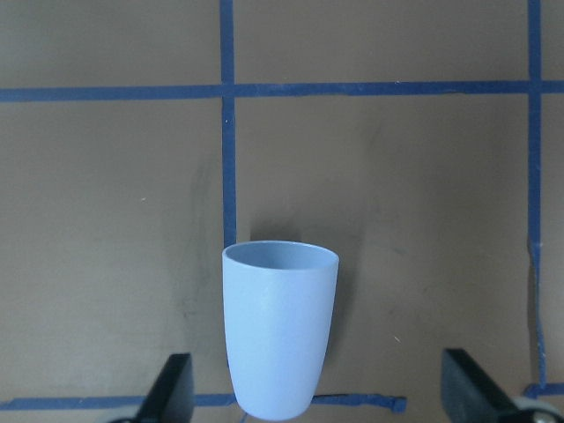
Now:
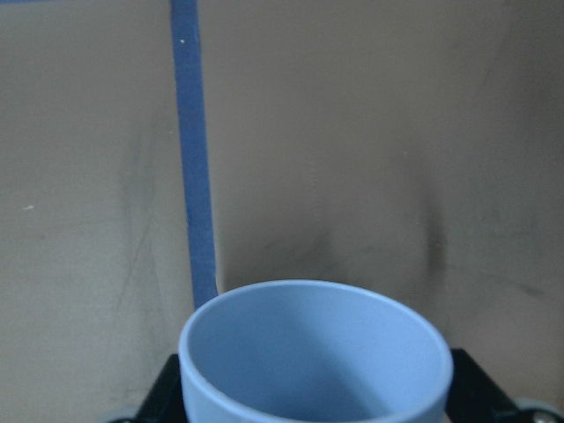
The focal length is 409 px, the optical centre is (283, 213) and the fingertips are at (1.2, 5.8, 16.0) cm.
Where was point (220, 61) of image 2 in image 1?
[244, 131]
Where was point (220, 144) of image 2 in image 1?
[242, 171]
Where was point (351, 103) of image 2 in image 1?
[307, 153]
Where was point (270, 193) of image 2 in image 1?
[266, 196]
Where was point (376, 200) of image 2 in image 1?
[318, 201]
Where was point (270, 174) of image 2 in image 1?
[266, 186]
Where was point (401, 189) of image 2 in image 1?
[331, 195]
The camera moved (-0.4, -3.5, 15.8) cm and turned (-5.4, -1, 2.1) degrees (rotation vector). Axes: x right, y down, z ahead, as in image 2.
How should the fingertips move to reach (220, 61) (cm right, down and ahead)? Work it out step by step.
In image 1: (244, 131)
Lens distortion: small
Without the rotation = (244, 131) rotated by (5.4, 1, -2.1) degrees = (247, 92)
Shift in y = 92 − 61 = 31 px
Pixels from centre = 92 − 213 = -121 px
Depth = (focal length × move down − pixels from centre × move ahead) / shift = (409 × (-3.5) − (-121) × 15.8) / 31 = (-1431.5 − (-1911.8)) / 31 = 480.3 / 31 = 15.5 cm
Right of the camera = (x − centre x) × depth / focal length = (220 − 283) × 15.5 / 409 = -2.4 cm
Down from the camera = (y − centre y) × depth / focal length = (61 − 213) × 15.5 / 409 = -5.8 cm
Offset = (right, down, depth) − fingertips = (-2.4, -5.8, 15.5) − (1.2, 5.8, 16.0) = (-3.6, -11.6, -0.5) cm
Between the fingers? no
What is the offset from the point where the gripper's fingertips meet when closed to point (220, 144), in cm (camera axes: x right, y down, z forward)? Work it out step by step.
In image 1: (242, 171)
Lens distortion: small
Without the rotation = (242, 171) rotated by (5.4, 1, -2.1) degrees = (246, 133)
Shift in x = 246 − 220 = 26 px
Pixels from centre = 246 − 283 = -37 px
Depth = (focal length × move right − pixels from centre × move ahead) / shift = (409 × (-0.4) − (-37) × 15.8) / 26 = (-163.6 − (-584.6)) / 26 = 421 / 26 = 16.2 cm
Right of the camera = (x − centre x) × depth / focal length = (220 − 283) × 16.2 / 409 = -2.5 cm
Down from the camera = (y − centre y) × depth / focal length = (144 − 213) × 16.2 / 409 = -2.7 cm
Offset = (right, down, depth) − fingertips = (-2.5, -2.7, 16.2) − (1.2, 5.8, 16.0) = (-3.7, -8.5, 0.2) cm
Between the fingers? no
